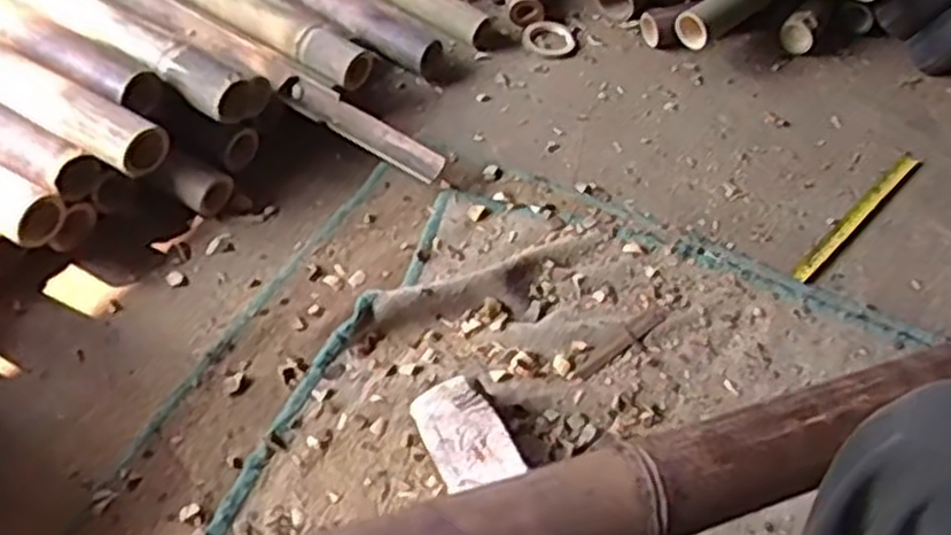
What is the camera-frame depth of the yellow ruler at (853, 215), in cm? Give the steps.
Opposite edges: (914, 157), (796, 280)
Physical span parallel to the image plane ≈ 21.9 cm
Apparent span = √((914 - 796)² + (280 - 157)²) = 170 px
Focal length ≈ 840 px
Depth = focal length · physical span / apparent span = 840 · 21.9 / 170 = 108.2 cm
